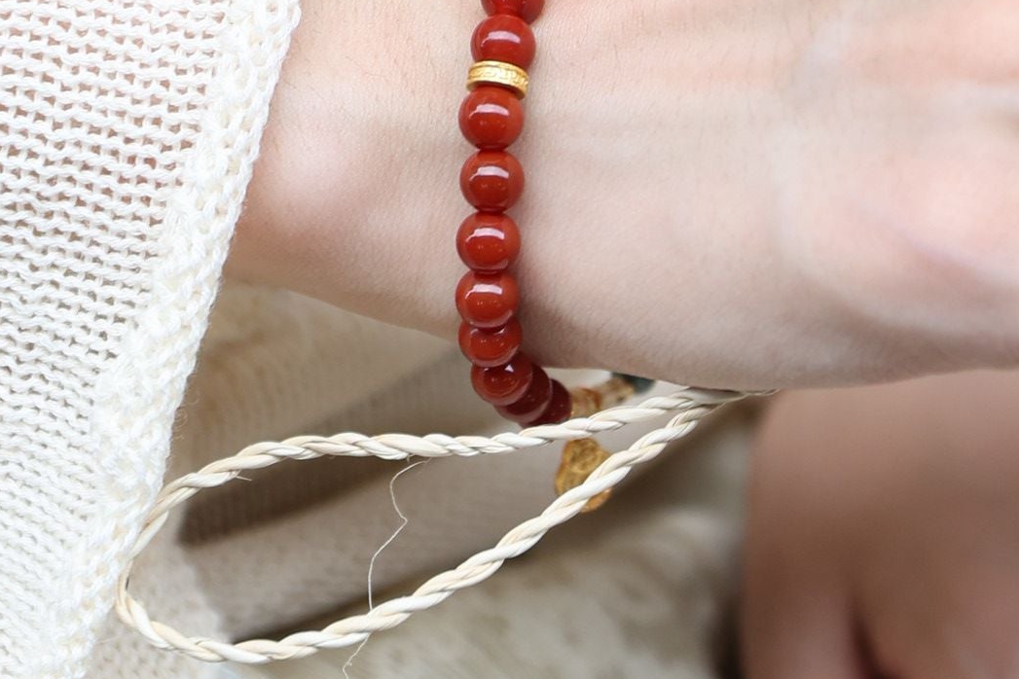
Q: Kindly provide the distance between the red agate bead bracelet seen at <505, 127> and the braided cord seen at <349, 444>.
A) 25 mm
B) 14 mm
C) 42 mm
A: C
